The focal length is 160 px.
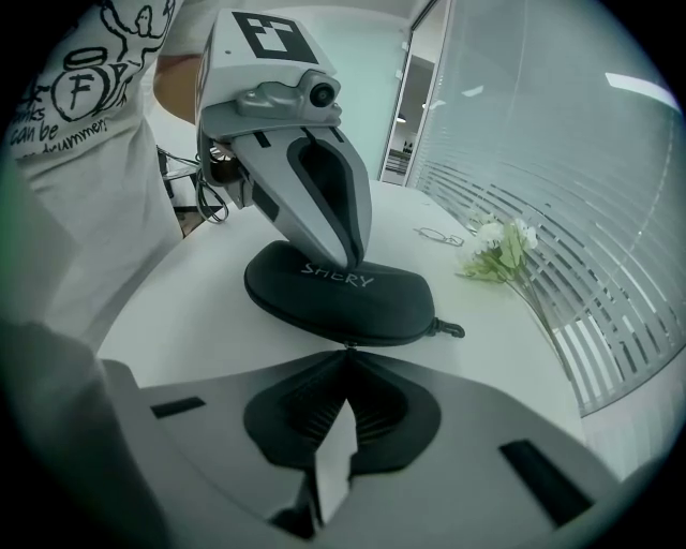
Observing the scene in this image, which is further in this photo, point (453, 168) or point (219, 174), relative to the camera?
point (453, 168)

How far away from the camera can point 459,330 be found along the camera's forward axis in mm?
140

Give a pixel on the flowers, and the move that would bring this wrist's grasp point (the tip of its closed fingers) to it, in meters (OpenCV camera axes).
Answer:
(496, 252), offset (0.222, -0.080, 0.074)

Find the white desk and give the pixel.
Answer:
[188, 311]

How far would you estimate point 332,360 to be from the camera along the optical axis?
0.291 feet

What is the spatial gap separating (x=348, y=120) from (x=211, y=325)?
189.2 centimetres

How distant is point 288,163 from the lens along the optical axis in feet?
0.240

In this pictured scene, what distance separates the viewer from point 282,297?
0.093 metres

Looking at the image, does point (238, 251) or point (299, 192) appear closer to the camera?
point (299, 192)

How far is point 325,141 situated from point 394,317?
12.5cm

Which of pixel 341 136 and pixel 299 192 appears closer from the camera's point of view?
pixel 299 192

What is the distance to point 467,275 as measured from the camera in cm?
21.0

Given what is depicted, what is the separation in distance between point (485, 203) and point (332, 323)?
0.502 m

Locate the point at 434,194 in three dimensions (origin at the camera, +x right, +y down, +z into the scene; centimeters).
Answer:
(36.2, -31.1, 57.5)

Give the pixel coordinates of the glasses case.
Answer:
(334,306)

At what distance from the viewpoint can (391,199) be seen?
0.432m

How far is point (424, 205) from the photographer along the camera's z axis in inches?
17.97

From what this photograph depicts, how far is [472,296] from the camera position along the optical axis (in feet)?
0.614

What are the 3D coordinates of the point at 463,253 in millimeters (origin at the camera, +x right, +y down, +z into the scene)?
(181, -27, 216)

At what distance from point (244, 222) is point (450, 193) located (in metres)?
0.617
